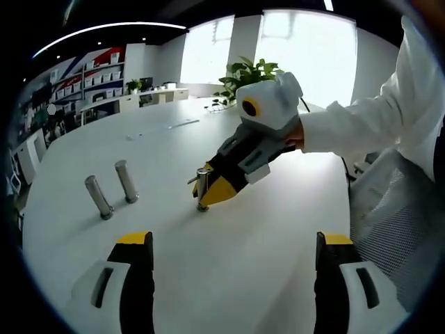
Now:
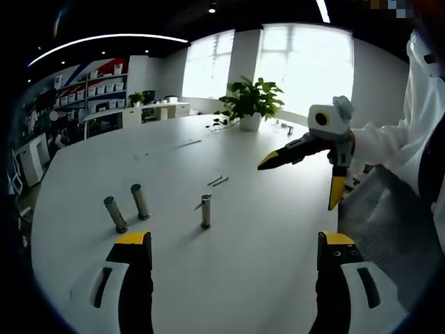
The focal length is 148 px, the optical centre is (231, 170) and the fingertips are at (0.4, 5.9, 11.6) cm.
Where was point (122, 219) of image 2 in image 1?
[106, 202]
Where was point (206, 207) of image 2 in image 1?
[202, 184]
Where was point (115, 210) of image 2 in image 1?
[98, 192]
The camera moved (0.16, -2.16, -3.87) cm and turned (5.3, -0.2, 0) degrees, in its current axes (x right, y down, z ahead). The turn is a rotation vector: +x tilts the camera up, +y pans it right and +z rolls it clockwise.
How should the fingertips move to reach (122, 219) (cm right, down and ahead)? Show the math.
In image 1: (106, 202)
Lens distortion: too large to triangulate
Estimated depth ≈ 18.6 cm
Right of the camera ≈ -18.3 cm
Down from the camera ≈ 8.2 cm
Offset = (right, down, depth) - fingertips = (-18.3, 8.2, 18.6) - (0.4, 5.9, 11.6) = (-18.7, 2.3, 7.0) cm
Is that point where the fingertips would close? no
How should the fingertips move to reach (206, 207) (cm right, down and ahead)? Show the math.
In image 1: (202, 184)
Lens distortion: small
Corrected for the turn = (202, 184) rotated by (-5.3, 0.2, 0) degrees = (202, 198)
Parallax in y = 198 - 207 = -9 px, too small to triangulate
Estimated depth ≈ 21.2 cm
Right of the camera ≈ -3.8 cm
Down from the camera ≈ 5.5 cm
Offset = (right, down, depth) - fingertips = (-3.8, 5.5, 21.2) - (0.4, 5.9, 11.6) = (-4.2, -0.4, 9.6) cm
Is that point where the fingertips would close? no
